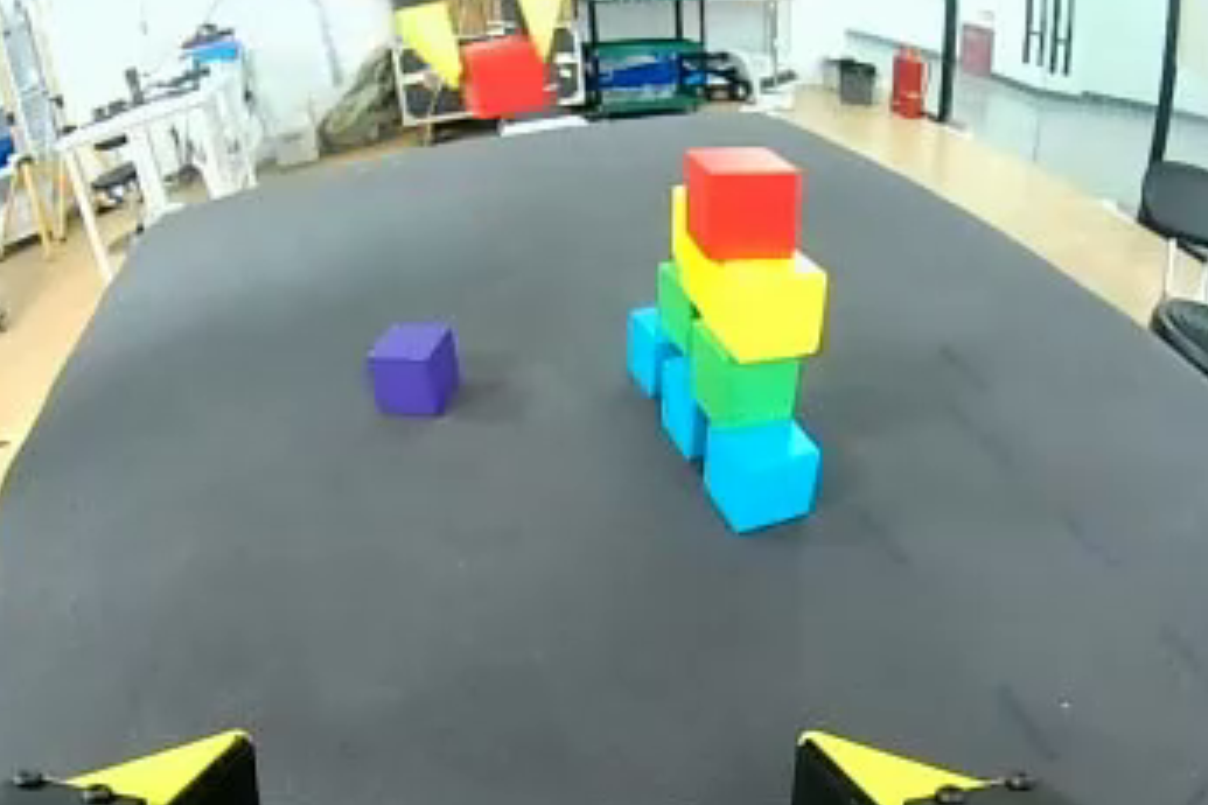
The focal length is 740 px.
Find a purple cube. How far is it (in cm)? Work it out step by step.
Position in the image: (414, 355)
Opposite edges: (413, 323), (413, 414)
Span in pixels = 414 - 323 = 91 px
Physical span: about 4.1 cm
Depth = focal length * physical span / span in pixels = 740 * 4.1 / 91 = 33.3 cm
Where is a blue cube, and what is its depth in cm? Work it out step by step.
Position in the image: (765, 467)
Opposite edges: (757, 423), (770, 528)
Span in pixels = sqrt((770 - 757)^2 + (528 - 423)^2) = 106 px
Physical span: about 3.7 cm
Depth = focal length * physical span / span in pixels = 740 * 3.7 / 106 = 25.8 cm
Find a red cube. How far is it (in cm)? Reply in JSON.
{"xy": [744, 194], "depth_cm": 21.1}
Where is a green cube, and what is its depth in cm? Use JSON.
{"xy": [733, 390], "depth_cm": 24.0}
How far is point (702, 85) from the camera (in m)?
3.833
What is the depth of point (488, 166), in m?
0.618
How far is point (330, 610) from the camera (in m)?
0.242
